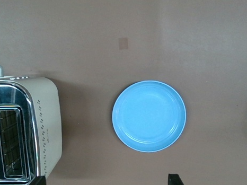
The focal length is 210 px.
- Which side would I find the toaster @ 45,121 on relative to my fingers, left or right?
- left
- How far does the hand need to go straight ahead to be even with the toaster @ 45,121 in cm?
- 27.9 centimetres
- Should the end effector go left or right so it's aligned with the blue plate @ 149,115?
- right
- What distance separates the blue plate @ 149,115 from the camera in cm?
- 56.6 centimetres
